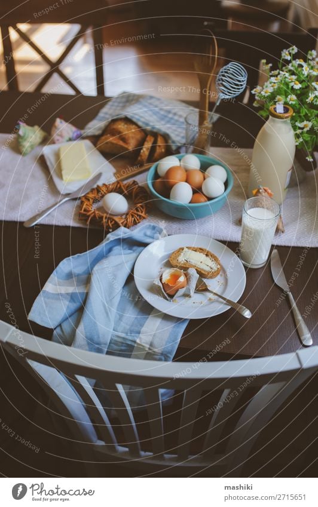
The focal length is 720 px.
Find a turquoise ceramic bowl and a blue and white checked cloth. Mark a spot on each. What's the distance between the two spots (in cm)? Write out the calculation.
Turquoise ceramic bowl: pixel (194, 207), depth ≈ 146.1 cm
Blue and white checked cloth: pixel (107, 302), depth ≈ 131.8 cm
Gap in the image plane ≈ 24.9 cm
Depth gap = 146.1 - 131.8 = 14.3 cm
Distance = √(gap in the image plane² + depth gap²) = √(24.9² + 14.3²) = 28.7 cm
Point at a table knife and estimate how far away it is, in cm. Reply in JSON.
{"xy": [286, 289], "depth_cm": 133.8}
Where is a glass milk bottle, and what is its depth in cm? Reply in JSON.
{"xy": [273, 154], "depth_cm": 146.0}
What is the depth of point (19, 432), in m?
1.537
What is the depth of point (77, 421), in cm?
133.8
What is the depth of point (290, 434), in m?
1.524
